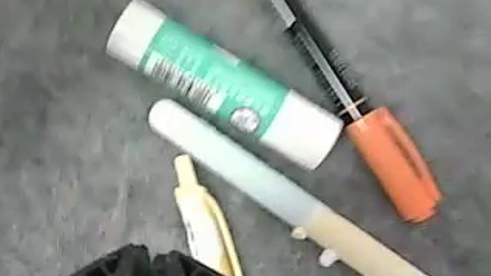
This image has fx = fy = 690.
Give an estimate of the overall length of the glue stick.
8.2 centimeters.
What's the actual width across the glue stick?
2.1 centimeters.
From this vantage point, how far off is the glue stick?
22.6 centimeters.
